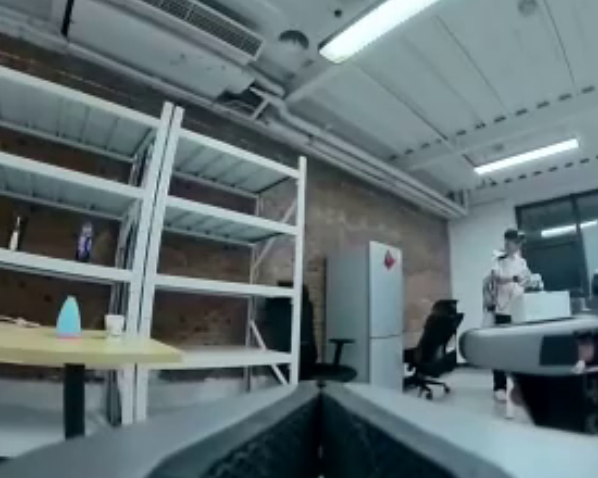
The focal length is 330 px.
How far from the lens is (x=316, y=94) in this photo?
9.689 ft

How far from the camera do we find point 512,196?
459.2 cm

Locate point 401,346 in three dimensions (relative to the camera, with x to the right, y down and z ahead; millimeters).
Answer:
(950, 1024, 2930)

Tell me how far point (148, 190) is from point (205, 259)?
94.9 cm

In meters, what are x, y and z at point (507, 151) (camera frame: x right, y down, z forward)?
(2.645, -1.110, 3.611)

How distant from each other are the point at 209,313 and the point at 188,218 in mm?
784

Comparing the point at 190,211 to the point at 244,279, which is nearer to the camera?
the point at 190,211

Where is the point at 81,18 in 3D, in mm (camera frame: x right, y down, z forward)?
(-1428, -1395, 1664)

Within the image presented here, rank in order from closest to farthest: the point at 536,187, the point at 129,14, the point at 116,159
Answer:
the point at 129,14 < the point at 116,159 < the point at 536,187

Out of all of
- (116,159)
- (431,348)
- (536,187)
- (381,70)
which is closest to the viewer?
(116,159)

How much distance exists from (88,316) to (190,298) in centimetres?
71.2

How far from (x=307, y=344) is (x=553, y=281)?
393.3 cm

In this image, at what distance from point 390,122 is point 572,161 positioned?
3.007 m

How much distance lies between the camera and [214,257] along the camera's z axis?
2527 millimetres

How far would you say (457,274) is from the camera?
507.2 centimetres

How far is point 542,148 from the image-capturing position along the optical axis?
9.445 feet

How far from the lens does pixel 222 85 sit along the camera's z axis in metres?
2.391

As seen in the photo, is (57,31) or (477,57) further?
(477,57)

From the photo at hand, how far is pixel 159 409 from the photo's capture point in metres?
2.031

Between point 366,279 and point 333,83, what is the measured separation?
1.787 meters

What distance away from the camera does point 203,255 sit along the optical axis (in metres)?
2.469

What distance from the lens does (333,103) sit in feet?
10.077

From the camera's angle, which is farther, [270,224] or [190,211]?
[270,224]
